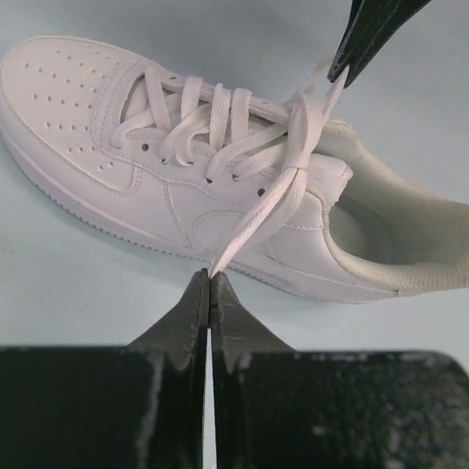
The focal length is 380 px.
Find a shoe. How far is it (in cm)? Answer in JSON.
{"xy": [179, 165], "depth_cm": 18.8}
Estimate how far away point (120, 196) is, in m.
0.214
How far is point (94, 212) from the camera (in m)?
0.230
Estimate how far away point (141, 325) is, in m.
0.254
